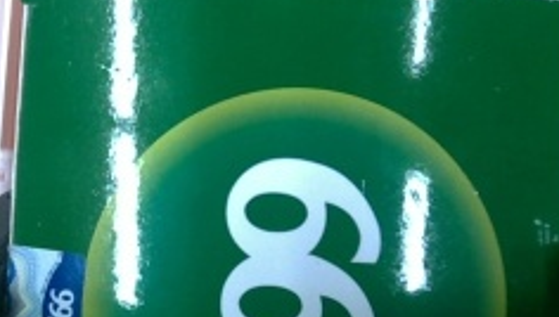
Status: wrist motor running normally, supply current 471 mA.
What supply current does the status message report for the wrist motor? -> The status message reports a supply current of 471 mA.
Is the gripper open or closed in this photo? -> This cannot be determined, because no part of the gripper is visible in the photo.
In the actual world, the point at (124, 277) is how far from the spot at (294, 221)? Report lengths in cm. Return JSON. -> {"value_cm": 2.5}
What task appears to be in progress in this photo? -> The task is not clear, as the photo shows only a close view of printed surfaces and no visible action.
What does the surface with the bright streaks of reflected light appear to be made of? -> It appears to be made of a smooth, glossy printed material, such as coated card or plastic.
